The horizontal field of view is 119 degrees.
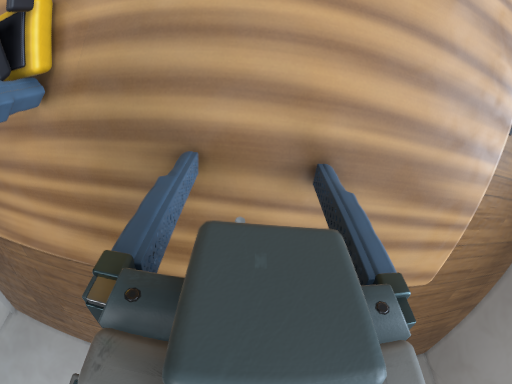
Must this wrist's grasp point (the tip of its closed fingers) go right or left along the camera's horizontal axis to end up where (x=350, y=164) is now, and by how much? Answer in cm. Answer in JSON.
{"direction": "right", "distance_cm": 6.7}

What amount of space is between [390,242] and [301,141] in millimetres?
137

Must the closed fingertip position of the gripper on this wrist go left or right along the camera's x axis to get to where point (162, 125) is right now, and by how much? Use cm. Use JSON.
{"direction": "left", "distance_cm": 6.4}

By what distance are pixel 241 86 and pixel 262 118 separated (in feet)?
0.081

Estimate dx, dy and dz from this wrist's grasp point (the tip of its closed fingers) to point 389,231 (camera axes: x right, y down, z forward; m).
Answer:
(0.122, 0.053, 0.034)

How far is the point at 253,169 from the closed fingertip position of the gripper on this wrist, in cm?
0.4

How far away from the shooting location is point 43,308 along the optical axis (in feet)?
5.963

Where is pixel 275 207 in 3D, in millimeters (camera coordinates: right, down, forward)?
(15, 12, 188)

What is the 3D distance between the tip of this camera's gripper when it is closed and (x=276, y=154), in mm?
16

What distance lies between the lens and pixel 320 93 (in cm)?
14.3

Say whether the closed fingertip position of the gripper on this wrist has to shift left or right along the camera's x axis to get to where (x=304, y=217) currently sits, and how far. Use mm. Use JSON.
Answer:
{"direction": "right", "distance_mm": 38}

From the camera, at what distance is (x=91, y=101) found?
5.61 inches

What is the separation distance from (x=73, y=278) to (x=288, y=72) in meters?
2.000

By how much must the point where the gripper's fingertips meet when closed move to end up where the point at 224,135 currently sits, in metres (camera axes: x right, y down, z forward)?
(-0.021, -0.021, -0.009)

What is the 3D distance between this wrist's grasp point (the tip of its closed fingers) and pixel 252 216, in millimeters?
43

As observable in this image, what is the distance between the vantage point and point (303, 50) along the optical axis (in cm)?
12.9

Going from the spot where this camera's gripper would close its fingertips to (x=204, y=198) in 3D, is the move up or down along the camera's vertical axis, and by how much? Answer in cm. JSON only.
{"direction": "down", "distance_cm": 2.1}

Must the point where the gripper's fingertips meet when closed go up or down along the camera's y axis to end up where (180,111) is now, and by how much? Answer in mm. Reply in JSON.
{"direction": "up", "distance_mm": 36}

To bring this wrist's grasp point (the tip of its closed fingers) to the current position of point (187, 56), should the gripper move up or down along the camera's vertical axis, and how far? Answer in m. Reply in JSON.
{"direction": "up", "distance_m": 0.066}

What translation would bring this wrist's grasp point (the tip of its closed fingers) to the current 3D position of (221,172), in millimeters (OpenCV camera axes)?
(-25, 3, 5)
